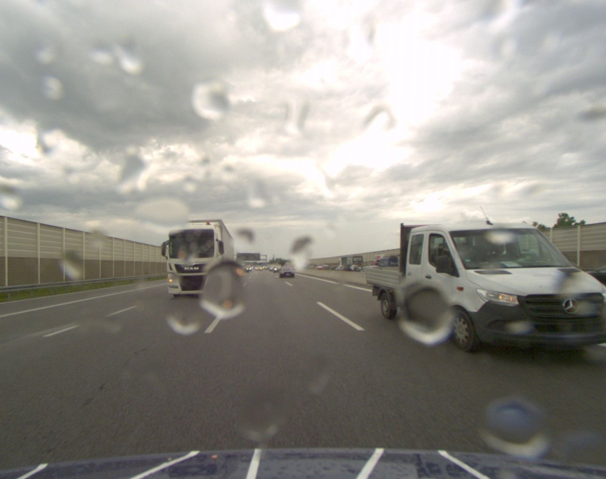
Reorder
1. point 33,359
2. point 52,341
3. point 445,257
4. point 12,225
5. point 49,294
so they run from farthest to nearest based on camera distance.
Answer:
1. point 12,225
2. point 49,294
3. point 445,257
4. point 52,341
5. point 33,359

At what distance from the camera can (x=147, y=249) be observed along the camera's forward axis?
2282 inches

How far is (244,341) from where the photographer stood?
24.6 ft

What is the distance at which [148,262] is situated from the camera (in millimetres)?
57589

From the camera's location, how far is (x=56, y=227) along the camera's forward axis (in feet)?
102

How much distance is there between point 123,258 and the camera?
155 ft

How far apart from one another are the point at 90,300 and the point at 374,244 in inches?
588

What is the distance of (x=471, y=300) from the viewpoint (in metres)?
8.18

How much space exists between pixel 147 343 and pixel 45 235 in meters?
29.5

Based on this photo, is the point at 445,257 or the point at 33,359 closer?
the point at 33,359

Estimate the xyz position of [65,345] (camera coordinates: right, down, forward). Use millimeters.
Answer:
(-5244, 2313, 7181)

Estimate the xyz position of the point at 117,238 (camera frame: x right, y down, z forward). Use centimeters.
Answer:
(-2471, -7, 4527)

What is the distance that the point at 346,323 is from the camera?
9.80 metres

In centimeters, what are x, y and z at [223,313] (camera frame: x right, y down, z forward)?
(-275, 254, 1196)

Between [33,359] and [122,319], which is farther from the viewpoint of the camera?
[122,319]

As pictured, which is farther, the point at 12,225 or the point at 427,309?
the point at 12,225

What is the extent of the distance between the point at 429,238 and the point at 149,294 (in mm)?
16067

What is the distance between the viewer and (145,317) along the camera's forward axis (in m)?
11.1

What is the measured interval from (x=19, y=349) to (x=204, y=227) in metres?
11.0

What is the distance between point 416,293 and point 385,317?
2.52 meters

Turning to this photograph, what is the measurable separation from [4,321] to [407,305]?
1240cm

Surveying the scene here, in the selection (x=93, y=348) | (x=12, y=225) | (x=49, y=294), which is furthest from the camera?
(x=12, y=225)

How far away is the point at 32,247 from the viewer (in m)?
27.7
